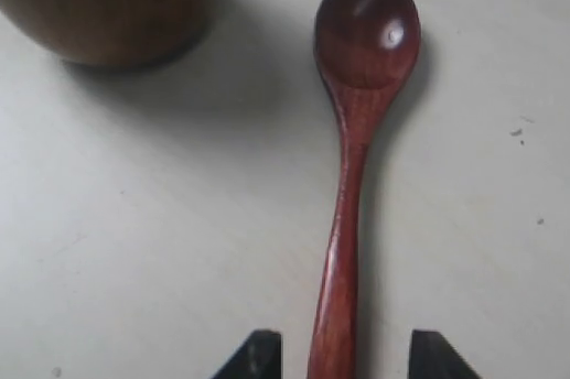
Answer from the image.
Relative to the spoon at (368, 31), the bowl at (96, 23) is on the left in the image.
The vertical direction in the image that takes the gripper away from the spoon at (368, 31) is down.
